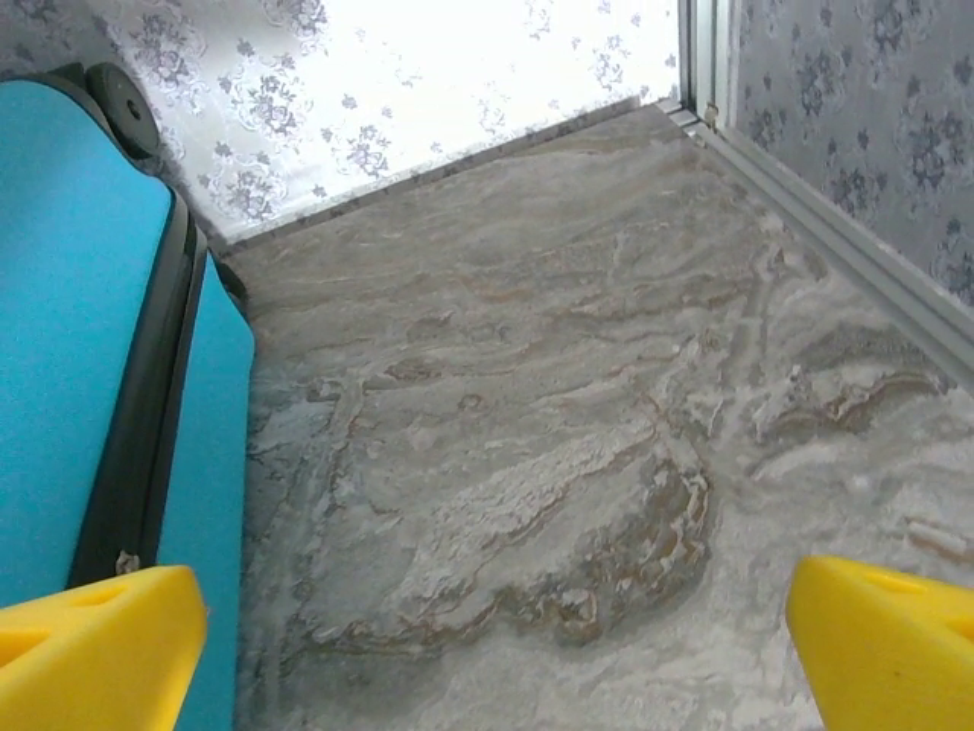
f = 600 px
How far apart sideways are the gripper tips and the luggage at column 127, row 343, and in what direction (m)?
0.16 metres left or so.

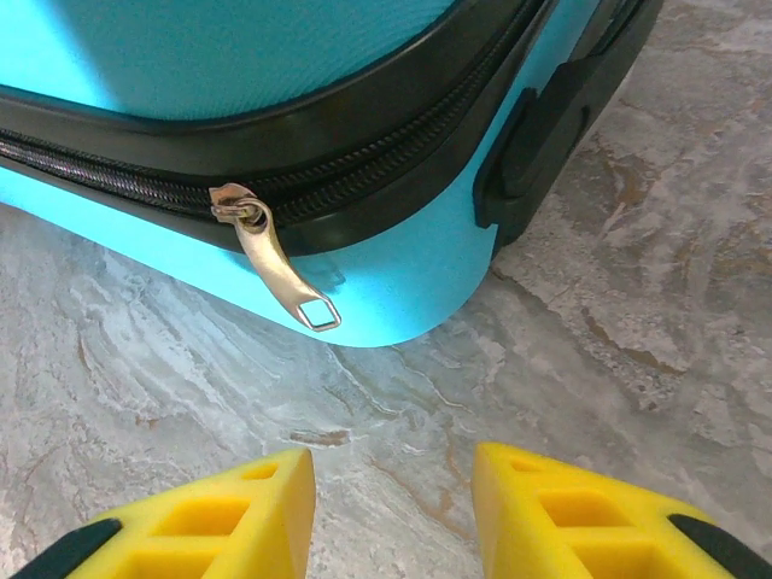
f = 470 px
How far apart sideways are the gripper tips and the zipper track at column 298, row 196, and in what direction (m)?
0.02 metres left or so.

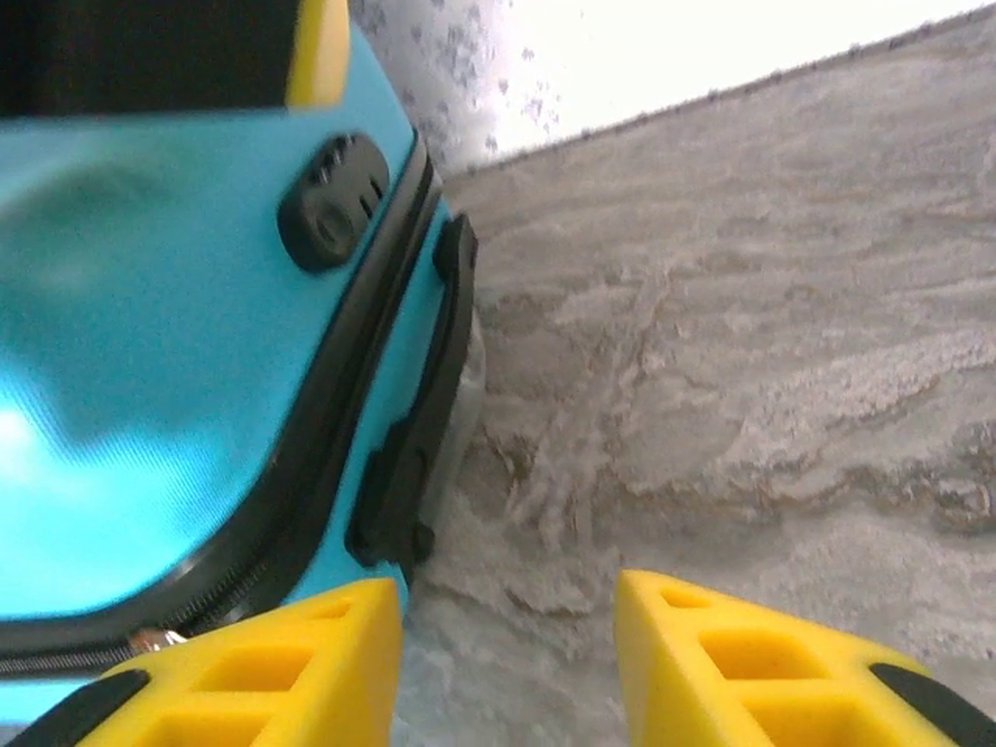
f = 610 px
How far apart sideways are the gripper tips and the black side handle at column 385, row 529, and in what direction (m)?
0.04 metres left or so.

